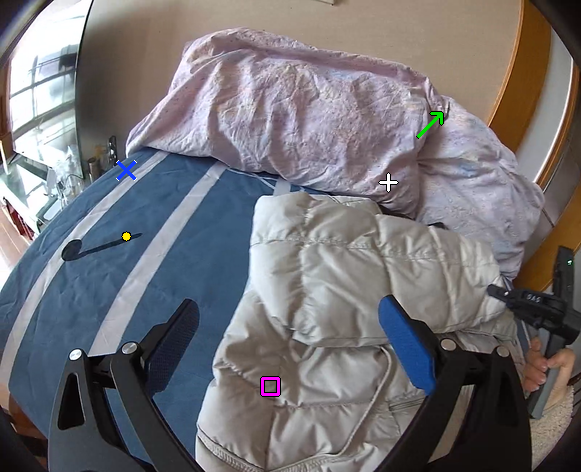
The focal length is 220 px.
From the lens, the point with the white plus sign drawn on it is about 38.7 centimeters away.
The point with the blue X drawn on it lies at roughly 32.0 centimeters from the camera.
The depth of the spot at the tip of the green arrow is 36.5 centimeters.
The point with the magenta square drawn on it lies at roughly 15.3 centimeters from the camera.
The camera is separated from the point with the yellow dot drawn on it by 23.2 centimeters.
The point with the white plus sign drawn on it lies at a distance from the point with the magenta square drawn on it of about 38.2 centimeters.
